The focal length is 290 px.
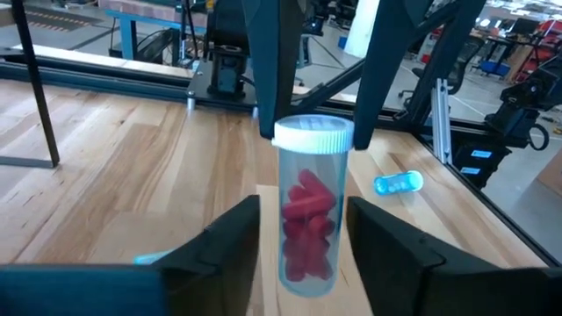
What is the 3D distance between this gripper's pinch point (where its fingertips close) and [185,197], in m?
0.21

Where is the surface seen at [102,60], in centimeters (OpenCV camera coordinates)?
(-35.3, -19.6, 55.1)

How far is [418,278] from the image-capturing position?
0.203ft

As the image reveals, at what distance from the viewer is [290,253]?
0.339 ft

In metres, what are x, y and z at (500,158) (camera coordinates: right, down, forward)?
(0.469, -0.004, 0.605)

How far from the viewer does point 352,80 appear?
1.590 ft

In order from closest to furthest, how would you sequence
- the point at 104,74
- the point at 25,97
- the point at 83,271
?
the point at 83,271, the point at 25,97, the point at 104,74

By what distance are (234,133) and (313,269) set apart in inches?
13.22

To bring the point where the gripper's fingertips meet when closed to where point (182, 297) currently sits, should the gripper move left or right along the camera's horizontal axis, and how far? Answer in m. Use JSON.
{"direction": "left", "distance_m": 0.024}

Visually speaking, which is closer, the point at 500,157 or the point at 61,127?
the point at 61,127

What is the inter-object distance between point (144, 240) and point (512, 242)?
39.6cm

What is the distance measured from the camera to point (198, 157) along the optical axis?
0.35 m

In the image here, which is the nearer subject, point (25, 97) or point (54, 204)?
point (54, 204)

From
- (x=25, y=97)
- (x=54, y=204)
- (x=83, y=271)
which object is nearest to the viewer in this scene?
(x=83, y=271)

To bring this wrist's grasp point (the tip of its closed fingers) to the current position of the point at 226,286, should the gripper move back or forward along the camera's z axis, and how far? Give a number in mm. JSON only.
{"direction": "back", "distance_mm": 49}

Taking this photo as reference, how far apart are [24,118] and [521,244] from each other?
617 millimetres

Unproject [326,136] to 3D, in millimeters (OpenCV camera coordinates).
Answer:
(13, -7, 88)

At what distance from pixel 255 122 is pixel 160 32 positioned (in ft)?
6.39

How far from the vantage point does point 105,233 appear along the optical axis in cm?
23.4

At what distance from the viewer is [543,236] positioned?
6.020 ft

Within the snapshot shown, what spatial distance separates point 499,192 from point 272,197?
256.6 cm

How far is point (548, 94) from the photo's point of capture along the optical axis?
1.737 ft

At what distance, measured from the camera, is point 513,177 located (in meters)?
2.49

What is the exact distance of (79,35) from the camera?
10.377 ft

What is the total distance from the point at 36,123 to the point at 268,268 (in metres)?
0.34

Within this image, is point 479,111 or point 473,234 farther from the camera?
point 479,111

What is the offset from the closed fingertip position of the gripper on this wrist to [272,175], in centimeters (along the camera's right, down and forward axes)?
(-2.3, -0.1, 24.0)
